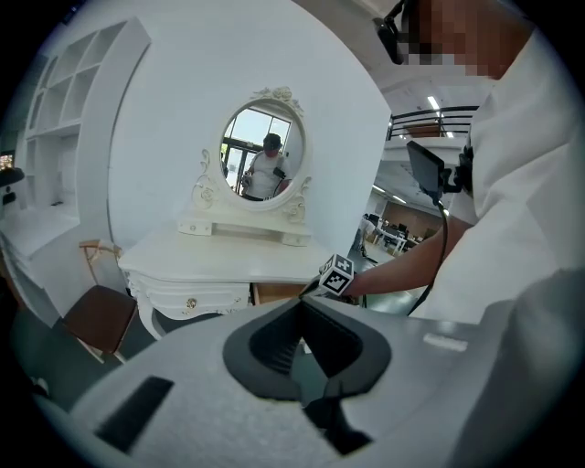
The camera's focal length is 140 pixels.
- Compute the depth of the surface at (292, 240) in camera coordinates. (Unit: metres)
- 0.797 m.
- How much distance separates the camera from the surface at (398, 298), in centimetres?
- 202.2 cm.
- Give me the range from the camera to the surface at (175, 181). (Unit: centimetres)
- 56.2 cm.
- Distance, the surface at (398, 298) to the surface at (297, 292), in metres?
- 2.507 m.
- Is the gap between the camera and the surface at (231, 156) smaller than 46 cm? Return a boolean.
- False
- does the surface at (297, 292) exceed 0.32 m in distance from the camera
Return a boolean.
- True
